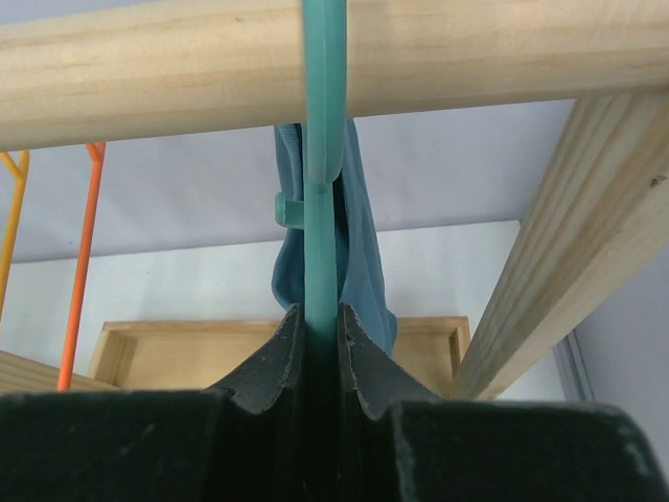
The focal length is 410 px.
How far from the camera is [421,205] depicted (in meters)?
0.665

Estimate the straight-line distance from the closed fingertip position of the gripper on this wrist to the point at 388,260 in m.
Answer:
0.549

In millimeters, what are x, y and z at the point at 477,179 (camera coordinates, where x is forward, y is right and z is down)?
(610, 213, -112)

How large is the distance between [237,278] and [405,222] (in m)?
0.307

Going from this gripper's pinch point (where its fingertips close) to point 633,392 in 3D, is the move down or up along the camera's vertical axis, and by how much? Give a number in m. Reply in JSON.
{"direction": "down", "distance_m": 0.138}

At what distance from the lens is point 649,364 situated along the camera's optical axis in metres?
0.431

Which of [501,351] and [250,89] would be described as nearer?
[250,89]

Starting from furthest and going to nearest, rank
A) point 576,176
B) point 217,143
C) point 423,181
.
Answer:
point 423,181
point 217,143
point 576,176

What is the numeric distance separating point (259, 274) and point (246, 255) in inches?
1.96

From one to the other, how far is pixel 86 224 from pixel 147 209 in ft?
1.359

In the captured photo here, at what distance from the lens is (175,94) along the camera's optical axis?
86 mm

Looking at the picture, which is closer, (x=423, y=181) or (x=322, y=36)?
(x=322, y=36)

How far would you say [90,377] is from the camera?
2.000 feet

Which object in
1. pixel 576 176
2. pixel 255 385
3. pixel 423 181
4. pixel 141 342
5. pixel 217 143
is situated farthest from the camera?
pixel 141 342

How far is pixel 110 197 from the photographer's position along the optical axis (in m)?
0.651

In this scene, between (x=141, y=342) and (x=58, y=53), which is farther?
(x=141, y=342)

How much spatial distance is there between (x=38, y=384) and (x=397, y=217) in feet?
1.823

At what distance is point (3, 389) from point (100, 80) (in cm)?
52.8

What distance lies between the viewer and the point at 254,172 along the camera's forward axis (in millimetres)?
598

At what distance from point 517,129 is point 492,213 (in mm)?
187

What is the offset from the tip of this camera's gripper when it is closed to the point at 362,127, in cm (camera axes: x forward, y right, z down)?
(37.4, 3.9, -18.3)

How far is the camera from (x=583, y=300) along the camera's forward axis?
0.146 m

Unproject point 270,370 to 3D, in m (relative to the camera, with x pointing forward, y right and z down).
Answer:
(0.085, -0.013, 0.024)

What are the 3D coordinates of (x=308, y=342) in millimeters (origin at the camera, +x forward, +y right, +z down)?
(107, -7, 23)

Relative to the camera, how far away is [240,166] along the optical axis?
58.9cm

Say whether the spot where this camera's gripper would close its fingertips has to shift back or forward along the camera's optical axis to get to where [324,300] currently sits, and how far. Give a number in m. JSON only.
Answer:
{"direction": "back", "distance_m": 0.026}

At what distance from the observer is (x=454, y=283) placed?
652 mm
